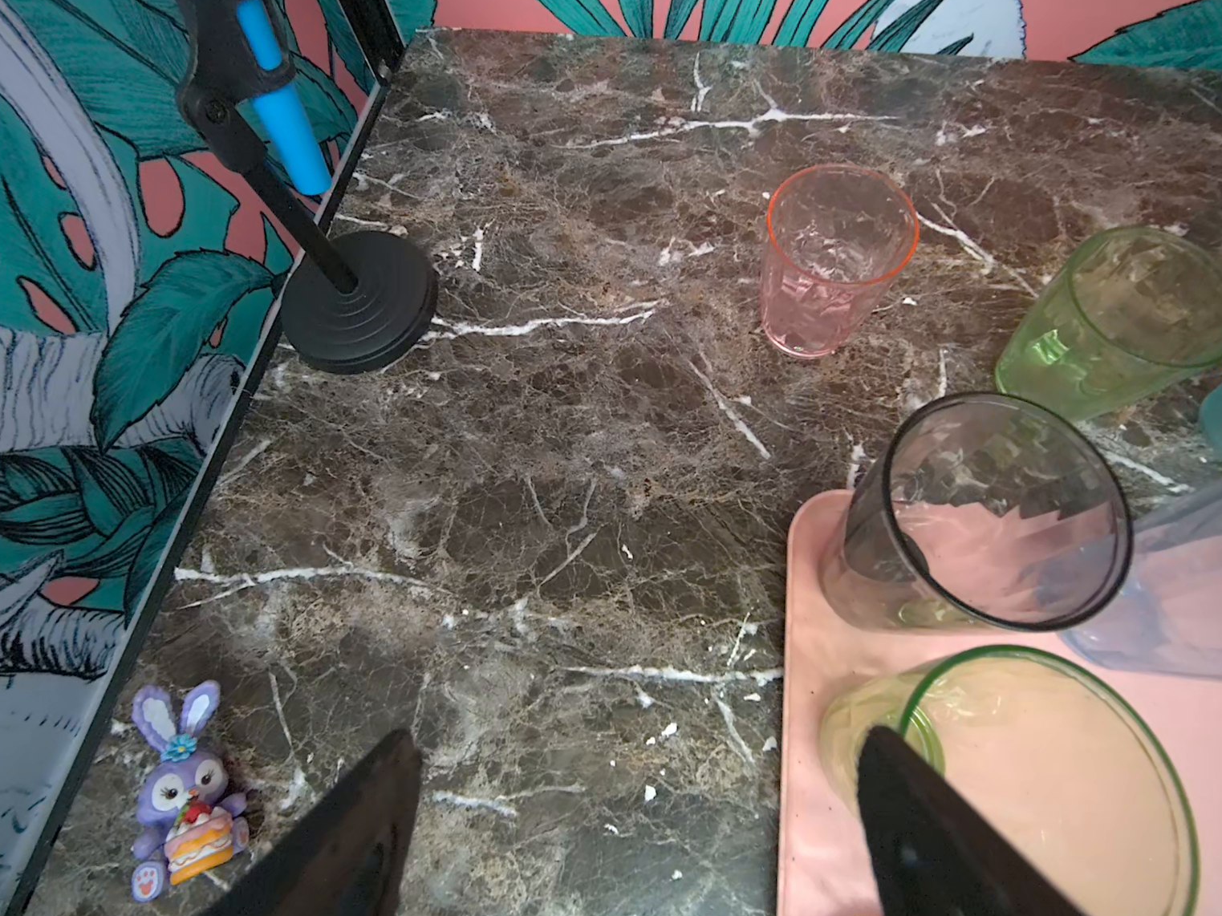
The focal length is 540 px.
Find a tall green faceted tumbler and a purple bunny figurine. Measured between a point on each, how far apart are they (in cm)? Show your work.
Tall green faceted tumbler: at (1138, 315), depth ~ 31.7 cm
Purple bunny figurine: at (196, 827), depth ~ 26.4 cm
Offset in the image plane ~ 56.5 cm
Depth offset = 31.7 - 26.4 = 5.3 cm
Total distance = sqrt(offset in the image plane**2 + depth offset**2) = sqrt(56.5**2 + 5.3**2) = 56.7 cm
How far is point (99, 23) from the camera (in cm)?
32.2
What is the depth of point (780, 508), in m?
0.34
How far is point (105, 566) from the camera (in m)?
0.37
